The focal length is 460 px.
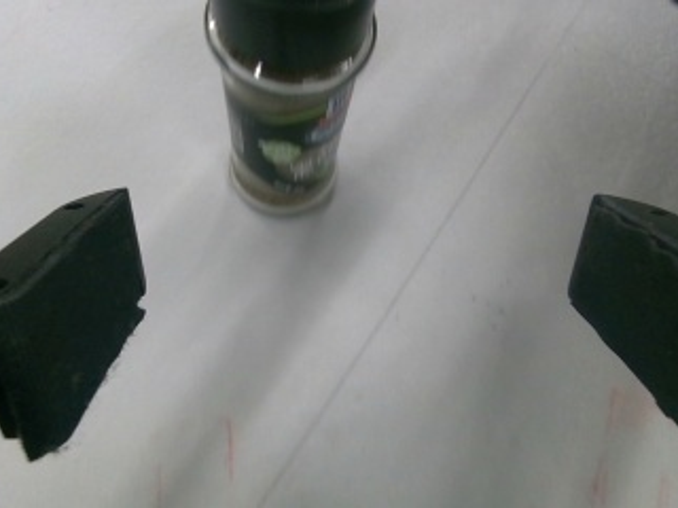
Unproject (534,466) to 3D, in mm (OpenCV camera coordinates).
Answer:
(68, 74, 159)

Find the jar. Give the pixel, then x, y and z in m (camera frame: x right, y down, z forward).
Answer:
[289, 136], at (-0.014, -0.033, 0.127)

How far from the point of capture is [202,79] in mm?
194

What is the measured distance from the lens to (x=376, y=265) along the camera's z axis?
176 mm

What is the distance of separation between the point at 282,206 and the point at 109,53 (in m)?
0.105

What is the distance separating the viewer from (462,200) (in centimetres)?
19.0

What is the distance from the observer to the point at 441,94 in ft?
0.679

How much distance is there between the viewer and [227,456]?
148 mm

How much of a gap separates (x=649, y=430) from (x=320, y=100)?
165 millimetres

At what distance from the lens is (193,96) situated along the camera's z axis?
0.191 metres

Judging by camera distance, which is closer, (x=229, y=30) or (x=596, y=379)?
(x=229, y=30)

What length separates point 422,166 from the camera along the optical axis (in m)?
0.193

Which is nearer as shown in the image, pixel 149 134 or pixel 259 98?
pixel 259 98

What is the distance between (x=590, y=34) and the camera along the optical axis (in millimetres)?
231

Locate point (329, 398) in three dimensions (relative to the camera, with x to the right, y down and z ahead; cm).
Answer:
(-0.3, 5.0, 15.8)

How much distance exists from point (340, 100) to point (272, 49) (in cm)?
2.7

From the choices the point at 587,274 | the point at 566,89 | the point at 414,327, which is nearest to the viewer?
the point at 587,274

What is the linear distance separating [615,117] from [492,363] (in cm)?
13.5
